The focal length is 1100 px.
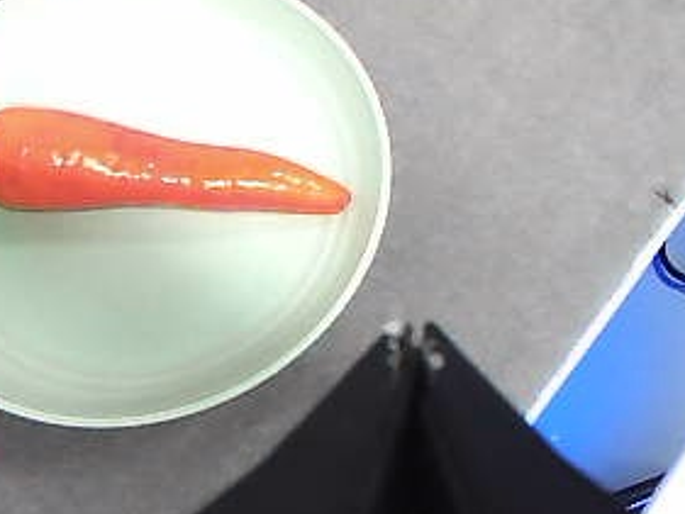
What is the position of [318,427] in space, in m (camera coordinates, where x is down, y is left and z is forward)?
(0.016, 0.002, 0.104)

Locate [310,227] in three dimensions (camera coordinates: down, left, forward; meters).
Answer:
(-0.012, 0.013, 0.445)

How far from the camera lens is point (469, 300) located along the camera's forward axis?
0.437m

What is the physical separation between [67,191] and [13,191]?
21mm

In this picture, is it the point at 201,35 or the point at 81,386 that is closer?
the point at 81,386

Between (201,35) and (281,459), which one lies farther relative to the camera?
(201,35)

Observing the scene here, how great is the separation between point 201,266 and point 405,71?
122 millimetres

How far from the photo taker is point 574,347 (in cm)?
42.9

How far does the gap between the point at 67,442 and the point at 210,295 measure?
0.073 m

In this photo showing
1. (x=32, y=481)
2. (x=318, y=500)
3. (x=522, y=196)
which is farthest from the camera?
(x=522, y=196)

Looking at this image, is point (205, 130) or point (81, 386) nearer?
point (81, 386)

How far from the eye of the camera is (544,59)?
474 millimetres

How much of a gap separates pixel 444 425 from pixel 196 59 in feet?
1.276

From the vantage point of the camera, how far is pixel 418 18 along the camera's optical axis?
0.483m

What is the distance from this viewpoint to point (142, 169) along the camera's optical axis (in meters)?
0.433

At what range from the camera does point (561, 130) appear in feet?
1.515

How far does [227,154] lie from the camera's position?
1.455 ft

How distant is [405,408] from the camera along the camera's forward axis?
11.2 centimetres

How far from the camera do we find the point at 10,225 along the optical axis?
452 mm

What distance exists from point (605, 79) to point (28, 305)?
255 mm

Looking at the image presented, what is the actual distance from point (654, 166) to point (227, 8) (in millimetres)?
193

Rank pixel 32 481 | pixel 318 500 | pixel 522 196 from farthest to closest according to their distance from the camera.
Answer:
pixel 522 196, pixel 32 481, pixel 318 500

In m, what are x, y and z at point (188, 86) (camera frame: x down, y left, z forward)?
(-0.073, 0.065, 0.470)
